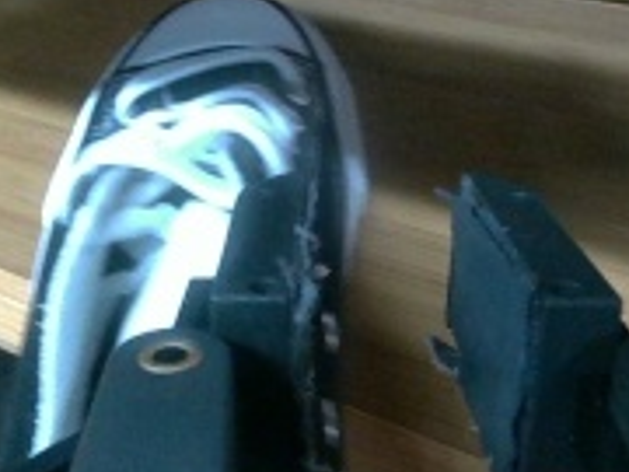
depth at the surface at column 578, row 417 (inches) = 3.1
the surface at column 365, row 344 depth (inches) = 8.1
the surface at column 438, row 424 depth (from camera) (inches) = 7.4
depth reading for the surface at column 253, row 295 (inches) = 3.0
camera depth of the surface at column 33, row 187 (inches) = 10.3
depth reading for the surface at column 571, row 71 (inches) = 10.2
